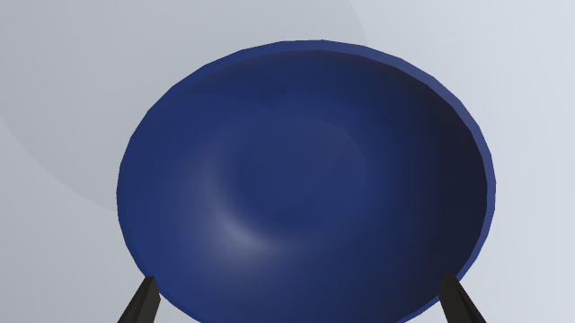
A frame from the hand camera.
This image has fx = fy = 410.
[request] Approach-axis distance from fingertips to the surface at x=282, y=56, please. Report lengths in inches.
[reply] Roughly 1.1 inches
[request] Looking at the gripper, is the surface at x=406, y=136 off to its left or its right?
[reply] Right
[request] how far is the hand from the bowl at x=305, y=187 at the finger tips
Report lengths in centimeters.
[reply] Roughly 5.2 centimeters
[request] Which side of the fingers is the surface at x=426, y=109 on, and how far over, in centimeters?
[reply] Right 4.5 centimeters
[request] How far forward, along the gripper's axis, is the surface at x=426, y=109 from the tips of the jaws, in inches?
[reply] Roughly 1.2 inches
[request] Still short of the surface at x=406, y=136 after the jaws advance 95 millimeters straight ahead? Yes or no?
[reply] No
